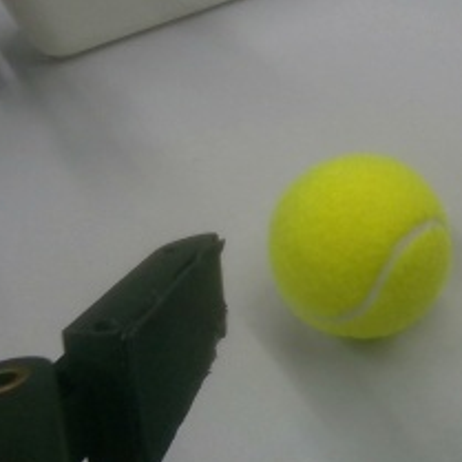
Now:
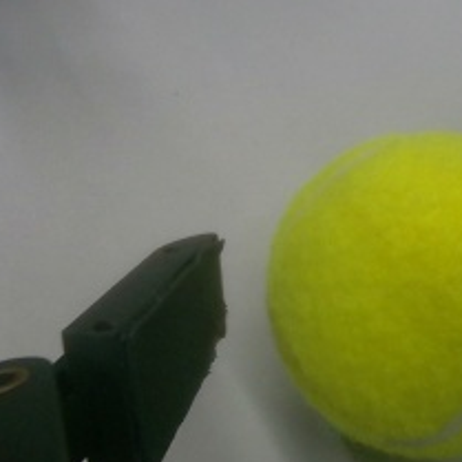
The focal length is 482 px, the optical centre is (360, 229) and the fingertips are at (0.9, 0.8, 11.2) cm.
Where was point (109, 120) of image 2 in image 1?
[140, 174]
